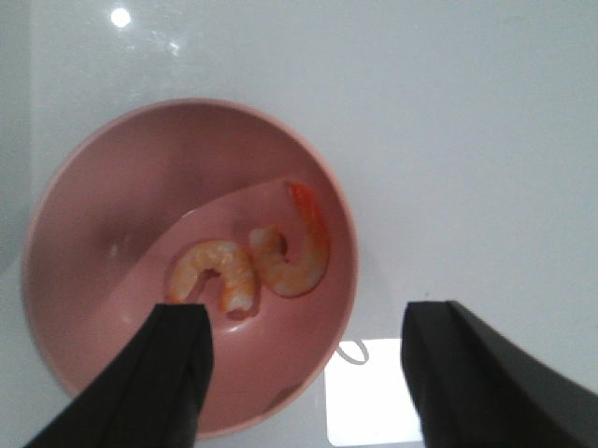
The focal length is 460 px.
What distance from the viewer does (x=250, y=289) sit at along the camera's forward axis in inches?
9.28

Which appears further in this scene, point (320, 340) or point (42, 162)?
point (42, 162)

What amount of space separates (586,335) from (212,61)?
0.838 ft

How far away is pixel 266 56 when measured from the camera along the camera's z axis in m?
0.262

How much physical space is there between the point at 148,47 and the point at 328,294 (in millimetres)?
171

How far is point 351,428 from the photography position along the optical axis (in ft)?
0.806

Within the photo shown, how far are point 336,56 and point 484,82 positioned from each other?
0.279 ft

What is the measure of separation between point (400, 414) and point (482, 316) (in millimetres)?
69

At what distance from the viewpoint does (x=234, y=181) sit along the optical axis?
0.242m

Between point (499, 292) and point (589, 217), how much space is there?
0.216 ft

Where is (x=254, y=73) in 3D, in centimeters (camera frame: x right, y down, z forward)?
(-2.3, -7.9, 26.0)

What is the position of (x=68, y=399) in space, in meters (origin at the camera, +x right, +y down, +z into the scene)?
(-0.119, 0.098, 0.244)

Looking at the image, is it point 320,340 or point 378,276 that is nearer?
point 320,340

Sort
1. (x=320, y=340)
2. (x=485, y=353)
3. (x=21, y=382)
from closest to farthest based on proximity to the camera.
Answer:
(x=485, y=353), (x=320, y=340), (x=21, y=382)

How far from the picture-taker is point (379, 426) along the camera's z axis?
9.68 inches

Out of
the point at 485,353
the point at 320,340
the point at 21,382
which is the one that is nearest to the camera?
the point at 485,353

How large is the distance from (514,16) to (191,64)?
0.187 meters

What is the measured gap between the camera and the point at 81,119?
0.840ft

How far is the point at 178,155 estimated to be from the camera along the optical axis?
0.226 meters

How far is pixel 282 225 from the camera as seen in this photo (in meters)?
0.238

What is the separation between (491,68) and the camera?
0.264m

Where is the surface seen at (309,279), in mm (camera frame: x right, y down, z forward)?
(7, 33, 227)
